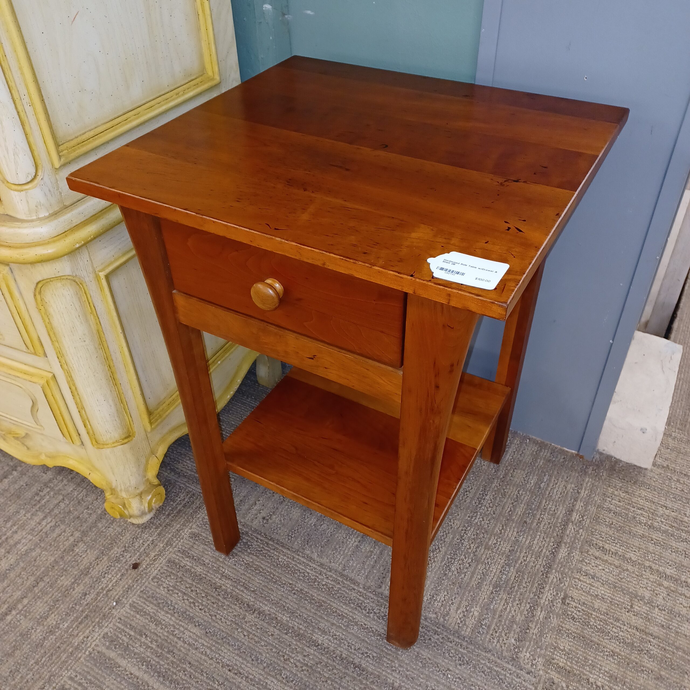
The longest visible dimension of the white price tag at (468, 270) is 75 mm.
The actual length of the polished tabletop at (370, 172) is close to 583 mm.
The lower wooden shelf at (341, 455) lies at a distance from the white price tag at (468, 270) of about 553 mm.
